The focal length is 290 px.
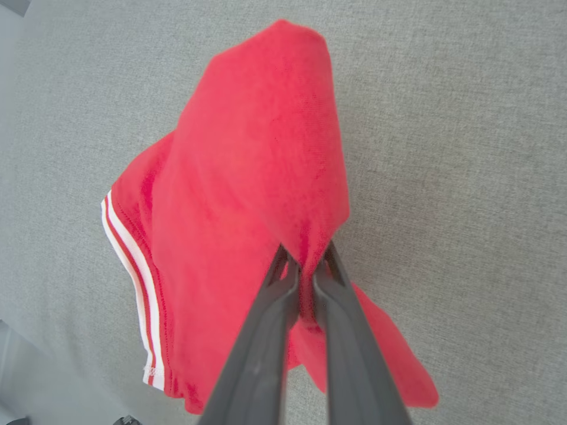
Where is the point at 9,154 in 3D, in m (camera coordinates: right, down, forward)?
(-0.330, -0.070, 0.367)

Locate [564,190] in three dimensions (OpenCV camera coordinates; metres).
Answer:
(0.151, -0.012, 0.136)

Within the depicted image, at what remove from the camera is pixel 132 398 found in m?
0.269

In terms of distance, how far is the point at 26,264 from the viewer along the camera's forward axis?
1.114ft

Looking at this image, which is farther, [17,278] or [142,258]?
[17,278]

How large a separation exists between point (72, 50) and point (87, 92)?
0.233 ft

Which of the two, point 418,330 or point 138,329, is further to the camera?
point 138,329

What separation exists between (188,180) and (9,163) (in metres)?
0.353

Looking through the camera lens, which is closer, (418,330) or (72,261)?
(418,330)

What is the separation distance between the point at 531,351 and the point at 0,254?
52.9 centimetres

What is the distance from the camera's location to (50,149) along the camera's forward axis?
0.320 meters

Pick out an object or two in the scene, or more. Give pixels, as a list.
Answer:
- garment [245,176]

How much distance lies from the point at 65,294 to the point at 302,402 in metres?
0.259

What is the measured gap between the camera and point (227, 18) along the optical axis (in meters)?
0.241

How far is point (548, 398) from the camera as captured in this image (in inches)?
5.31

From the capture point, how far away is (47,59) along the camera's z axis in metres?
0.348

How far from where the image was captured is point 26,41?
38.8 centimetres

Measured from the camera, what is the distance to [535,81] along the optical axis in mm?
147
